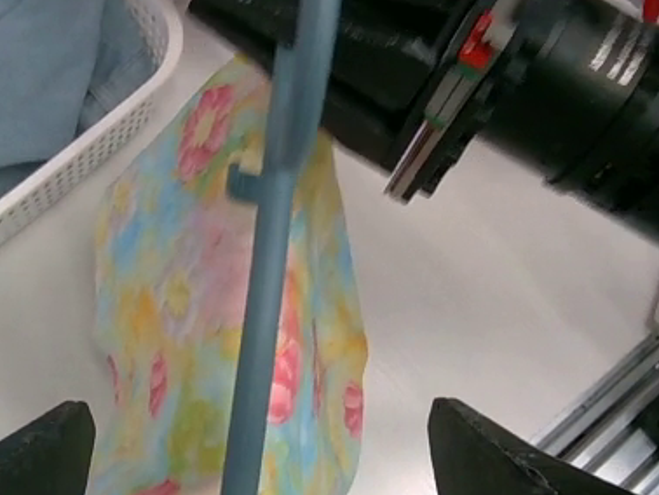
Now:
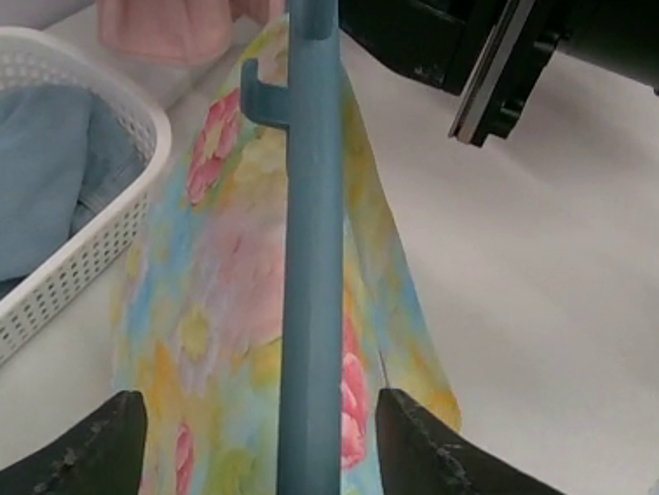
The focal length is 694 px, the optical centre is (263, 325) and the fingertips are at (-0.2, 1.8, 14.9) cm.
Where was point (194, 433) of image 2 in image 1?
[168, 368]
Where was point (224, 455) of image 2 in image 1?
[193, 400]
